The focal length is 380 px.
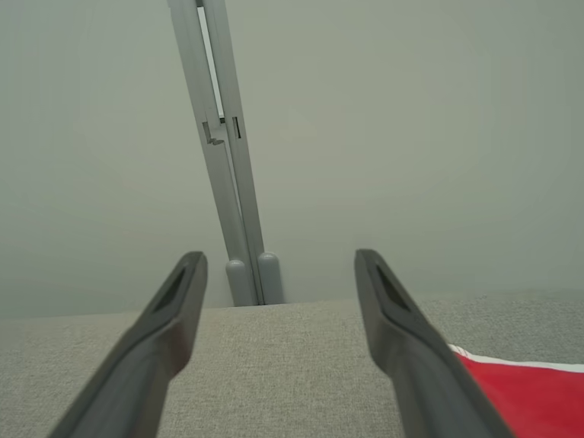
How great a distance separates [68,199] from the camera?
2.065 feet

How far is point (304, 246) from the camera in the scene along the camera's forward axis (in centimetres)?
68.7

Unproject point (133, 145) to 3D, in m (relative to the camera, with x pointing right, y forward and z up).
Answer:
(-0.254, 0.586, 0.118)

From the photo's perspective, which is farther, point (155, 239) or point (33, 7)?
point (155, 239)

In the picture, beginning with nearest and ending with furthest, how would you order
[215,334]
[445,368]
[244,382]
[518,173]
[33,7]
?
[445,368]
[244,382]
[215,334]
[33,7]
[518,173]

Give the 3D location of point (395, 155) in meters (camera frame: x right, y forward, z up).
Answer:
(0.162, 0.605, 0.099)

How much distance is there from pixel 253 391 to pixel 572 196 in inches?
24.38

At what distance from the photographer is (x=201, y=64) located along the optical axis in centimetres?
53.9

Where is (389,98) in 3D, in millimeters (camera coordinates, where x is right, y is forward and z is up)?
(142, 565, 176)

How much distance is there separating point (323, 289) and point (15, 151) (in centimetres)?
59.7

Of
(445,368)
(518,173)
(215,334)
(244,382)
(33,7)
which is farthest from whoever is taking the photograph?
(518,173)

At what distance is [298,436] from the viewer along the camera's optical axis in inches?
9.86

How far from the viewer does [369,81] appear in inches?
21.83

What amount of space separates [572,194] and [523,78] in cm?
22.1

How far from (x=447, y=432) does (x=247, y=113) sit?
0.562m

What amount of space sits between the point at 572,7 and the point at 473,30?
12.7cm

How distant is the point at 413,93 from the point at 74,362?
1.788ft

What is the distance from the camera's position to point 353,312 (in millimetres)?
373

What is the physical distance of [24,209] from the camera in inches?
25.11

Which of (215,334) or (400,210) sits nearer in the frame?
(215,334)

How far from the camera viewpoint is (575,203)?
2.084 feet

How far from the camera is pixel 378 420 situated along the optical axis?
0.258 m
